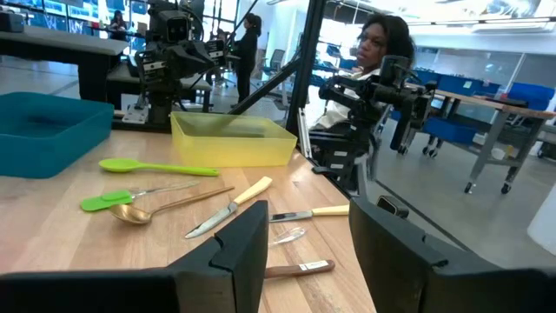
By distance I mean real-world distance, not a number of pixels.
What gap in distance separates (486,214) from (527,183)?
153.3cm

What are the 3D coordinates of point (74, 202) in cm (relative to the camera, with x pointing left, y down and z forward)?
(29.0, 6.0, 39.2)

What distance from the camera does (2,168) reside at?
409mm

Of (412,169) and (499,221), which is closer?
(499,221)

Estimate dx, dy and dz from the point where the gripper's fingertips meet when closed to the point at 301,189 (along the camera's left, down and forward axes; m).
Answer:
(-0.031, 0.039, 0.450)

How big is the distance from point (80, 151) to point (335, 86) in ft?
2.188

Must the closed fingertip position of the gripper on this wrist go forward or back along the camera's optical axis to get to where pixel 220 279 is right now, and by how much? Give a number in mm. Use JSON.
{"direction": "back", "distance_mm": 56}

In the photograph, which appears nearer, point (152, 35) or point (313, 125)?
point (152, 35)

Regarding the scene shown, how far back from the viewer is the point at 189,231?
0.381 m

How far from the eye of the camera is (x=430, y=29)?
4326mm

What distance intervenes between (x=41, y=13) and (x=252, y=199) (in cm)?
378.0

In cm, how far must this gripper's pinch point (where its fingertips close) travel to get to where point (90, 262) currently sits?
30.6

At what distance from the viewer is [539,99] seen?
2567 mm

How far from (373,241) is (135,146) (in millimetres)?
626

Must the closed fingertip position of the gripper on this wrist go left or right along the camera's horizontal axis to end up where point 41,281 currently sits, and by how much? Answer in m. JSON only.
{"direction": "left", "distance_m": 0.041}

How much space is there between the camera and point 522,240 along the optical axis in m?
2.102

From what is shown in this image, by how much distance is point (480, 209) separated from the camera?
2454mm

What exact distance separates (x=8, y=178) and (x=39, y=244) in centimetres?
17.8

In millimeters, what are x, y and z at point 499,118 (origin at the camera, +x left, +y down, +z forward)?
(-1976, -368, 2504)

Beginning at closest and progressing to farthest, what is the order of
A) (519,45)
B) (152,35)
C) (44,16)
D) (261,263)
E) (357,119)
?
(261,263), (152,35), (357,119), (44,16), (519,45)

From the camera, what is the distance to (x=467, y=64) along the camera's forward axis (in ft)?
13.551

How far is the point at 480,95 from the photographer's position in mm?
2682

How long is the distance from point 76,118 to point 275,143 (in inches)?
17.64

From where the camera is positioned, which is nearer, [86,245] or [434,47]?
[86,245]

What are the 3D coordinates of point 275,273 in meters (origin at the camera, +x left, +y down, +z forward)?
(0.005, 0.132, 0.327)

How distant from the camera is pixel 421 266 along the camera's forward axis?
6.0cm

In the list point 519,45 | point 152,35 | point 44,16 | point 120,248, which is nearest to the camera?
point 120,248
